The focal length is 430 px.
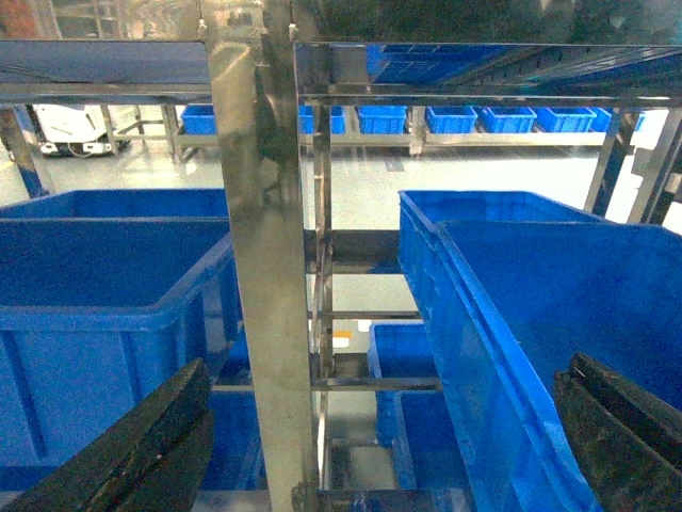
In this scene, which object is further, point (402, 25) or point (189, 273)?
point (189, 273)

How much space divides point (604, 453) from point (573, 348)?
586 millimetres

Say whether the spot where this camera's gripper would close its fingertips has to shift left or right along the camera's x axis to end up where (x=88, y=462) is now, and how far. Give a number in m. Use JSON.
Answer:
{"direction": "left", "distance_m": 0.049}

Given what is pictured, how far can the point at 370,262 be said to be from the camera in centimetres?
102.8

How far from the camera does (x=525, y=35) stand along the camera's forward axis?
17.1 cm

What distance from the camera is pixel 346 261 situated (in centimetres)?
103.2

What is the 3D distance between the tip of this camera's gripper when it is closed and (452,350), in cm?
41.2

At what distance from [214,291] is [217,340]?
2.74 inches

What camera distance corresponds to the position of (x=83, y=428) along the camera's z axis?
40.0 cm

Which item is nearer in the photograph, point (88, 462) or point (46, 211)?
point (88, 462)

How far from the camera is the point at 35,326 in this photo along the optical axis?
13.52 inches

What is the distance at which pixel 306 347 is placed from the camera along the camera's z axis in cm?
24.9

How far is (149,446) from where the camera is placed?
0.074 metres

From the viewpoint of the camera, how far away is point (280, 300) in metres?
0.231

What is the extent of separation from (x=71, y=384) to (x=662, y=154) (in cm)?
111.0

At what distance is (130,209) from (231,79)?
94.7 cm

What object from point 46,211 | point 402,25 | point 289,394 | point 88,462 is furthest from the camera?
point 46,211

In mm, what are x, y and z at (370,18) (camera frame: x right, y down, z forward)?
(8, -97, 167)

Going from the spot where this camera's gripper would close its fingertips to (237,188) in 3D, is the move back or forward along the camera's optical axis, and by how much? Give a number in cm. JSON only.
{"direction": "forward", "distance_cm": 10.0}

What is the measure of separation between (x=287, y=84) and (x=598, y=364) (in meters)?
0.152

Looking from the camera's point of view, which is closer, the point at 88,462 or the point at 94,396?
the point at 88,462

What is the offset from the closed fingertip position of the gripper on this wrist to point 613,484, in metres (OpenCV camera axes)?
(0.043, 0.020, -0.016)

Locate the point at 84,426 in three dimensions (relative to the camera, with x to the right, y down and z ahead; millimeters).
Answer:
(-247, 148, 399)

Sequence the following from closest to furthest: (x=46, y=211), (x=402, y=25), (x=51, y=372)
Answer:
(x=402, y=25) → (x=51, y=372) → (x=46, y=211)

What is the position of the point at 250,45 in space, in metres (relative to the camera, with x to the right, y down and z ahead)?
(-0.039, -0.088, 0.169)

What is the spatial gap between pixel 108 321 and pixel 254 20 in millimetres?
272

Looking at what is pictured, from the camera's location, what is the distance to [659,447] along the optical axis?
0.074 m
